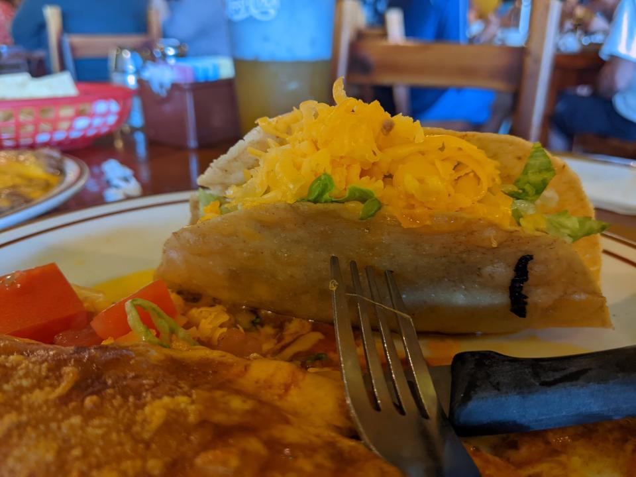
**Is pixel (63, 249) or the yellow drink at (277, 87) the nearer one? Reply in plain English.**
Measured from the camera, the closer of pixel (63, 249) and the yellow drink at (277, 87) is pixel (63, 249).

**depth from camera for pixel (2, 285)
Give it in centimeters. Roughly is fine. Reply in plain English.**
From the viewpoint of this photo, pixel (2, 285) is 30 cm away.

**Compute the depth of pixel (354, 46) in camera coordinates. Give it in centimeters. Roughly is fine. Reply in plain English.**
In this image, the depth of pixel (354, 46) is roughly 62 cm.

**What distance separates pixel (99, 363) from the camera in centimeters? Roughly is fine. Reply in plain English.**
The range from the camera to pixel (99, 363) is 24 cm.

**In the actual world, pixel (99, 363) is how far from the yellow drink at (277, 87) in centimeters? Roughly is fine. Reply in plain English.**
Pixel (99, 363) and the yellow drink at (277, 87) sit about 39 cm from each other.

**How far is pixel (2, 285) away from pixel (63, 249) in centimeters? Roughly is fine. Reply in plain English.**
The direct distance between pixel (2, 285) and pixel (63, 249) works out to 5 cm.

